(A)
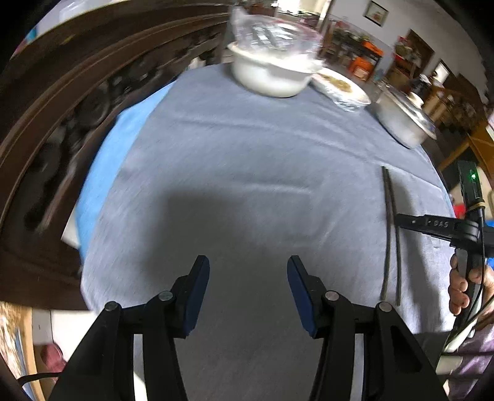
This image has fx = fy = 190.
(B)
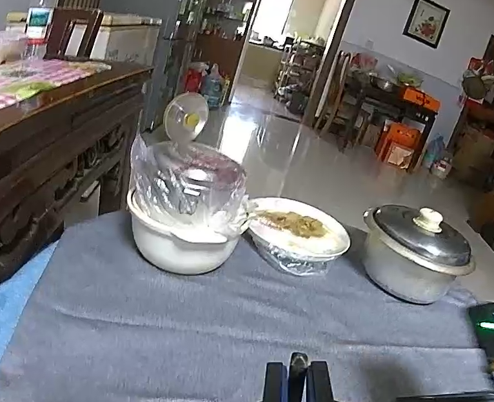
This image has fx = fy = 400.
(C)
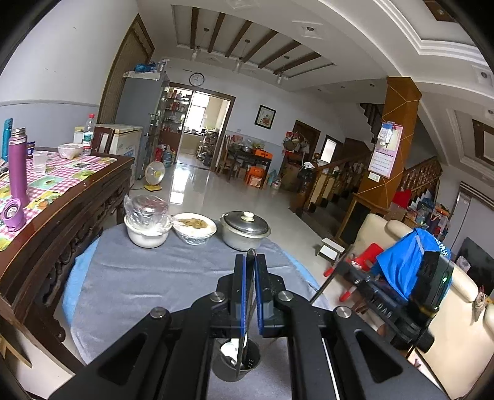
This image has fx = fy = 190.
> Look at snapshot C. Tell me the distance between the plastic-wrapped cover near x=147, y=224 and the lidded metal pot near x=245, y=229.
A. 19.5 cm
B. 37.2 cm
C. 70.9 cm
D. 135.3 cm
B.
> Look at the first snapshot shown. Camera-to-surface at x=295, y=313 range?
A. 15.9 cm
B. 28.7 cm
A.
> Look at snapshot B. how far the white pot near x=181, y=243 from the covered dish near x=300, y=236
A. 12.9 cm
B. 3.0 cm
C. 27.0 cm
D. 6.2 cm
C.
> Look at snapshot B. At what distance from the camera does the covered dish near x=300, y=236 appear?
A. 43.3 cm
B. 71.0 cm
B.
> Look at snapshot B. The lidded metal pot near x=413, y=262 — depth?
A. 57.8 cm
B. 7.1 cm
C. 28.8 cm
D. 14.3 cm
A.
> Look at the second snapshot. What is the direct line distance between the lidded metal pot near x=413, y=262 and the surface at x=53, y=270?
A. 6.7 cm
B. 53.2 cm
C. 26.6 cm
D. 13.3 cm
B.
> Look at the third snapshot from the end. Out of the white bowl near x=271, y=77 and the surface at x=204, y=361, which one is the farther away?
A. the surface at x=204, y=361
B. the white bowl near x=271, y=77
B.
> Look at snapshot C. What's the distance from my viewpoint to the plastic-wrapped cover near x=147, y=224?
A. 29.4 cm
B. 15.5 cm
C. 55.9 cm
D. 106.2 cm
C.
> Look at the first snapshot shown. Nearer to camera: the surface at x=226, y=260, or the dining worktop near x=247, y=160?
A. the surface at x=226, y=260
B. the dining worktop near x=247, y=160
A.
